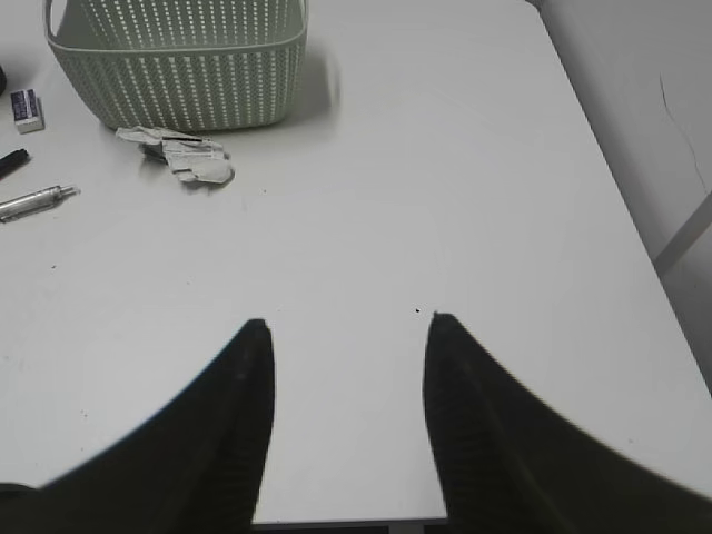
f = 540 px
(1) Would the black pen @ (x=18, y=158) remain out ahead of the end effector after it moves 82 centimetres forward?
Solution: no
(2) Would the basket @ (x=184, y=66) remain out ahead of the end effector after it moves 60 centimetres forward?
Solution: no
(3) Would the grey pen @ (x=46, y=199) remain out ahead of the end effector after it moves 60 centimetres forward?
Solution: no
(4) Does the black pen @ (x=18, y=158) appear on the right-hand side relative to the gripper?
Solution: no
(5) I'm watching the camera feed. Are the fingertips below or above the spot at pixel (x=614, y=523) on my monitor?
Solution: above
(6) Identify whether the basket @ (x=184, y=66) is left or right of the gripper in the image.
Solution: left
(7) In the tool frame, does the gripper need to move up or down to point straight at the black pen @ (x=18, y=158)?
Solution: down
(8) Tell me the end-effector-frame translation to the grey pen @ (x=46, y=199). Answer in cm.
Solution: left 23.1 centimetres, then down 6.9 centimetres, then forward 30.8 centimetres
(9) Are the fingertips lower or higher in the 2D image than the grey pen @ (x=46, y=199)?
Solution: lower
